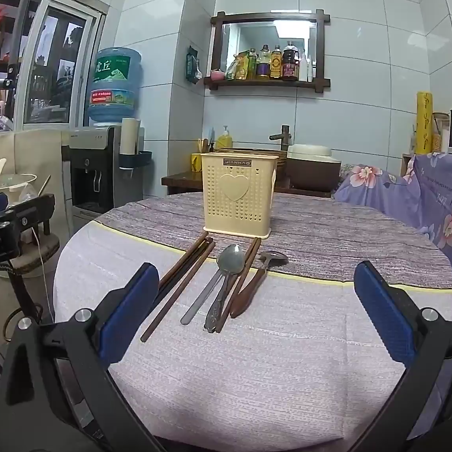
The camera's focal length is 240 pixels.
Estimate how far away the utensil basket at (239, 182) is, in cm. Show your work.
Real size ≈ 13.2 cm
Edge pixels: (203, 192), (272, 197)
Size in the image = √((272 − 203)² + (197 − 192)²) = 69 px
Depth = focal length × real size ÷ size in the image = 240 × 13.2 ÷ 69 = 45.9 cm
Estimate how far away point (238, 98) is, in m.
1.422
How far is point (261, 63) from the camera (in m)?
1.265
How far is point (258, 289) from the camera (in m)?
0.291
